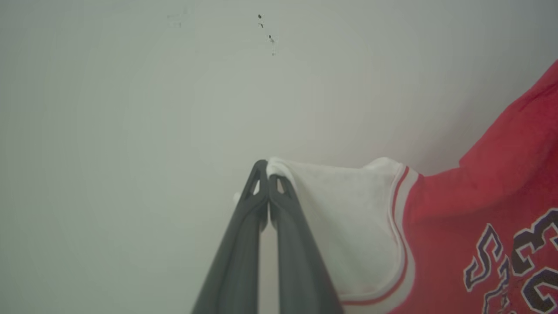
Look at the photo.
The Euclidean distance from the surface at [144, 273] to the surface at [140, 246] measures 44 millimeters.
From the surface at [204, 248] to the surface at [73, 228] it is 184 millimeters.
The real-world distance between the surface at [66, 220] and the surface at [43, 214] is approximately 32 millimeters.
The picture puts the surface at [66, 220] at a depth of 283 millimeters.
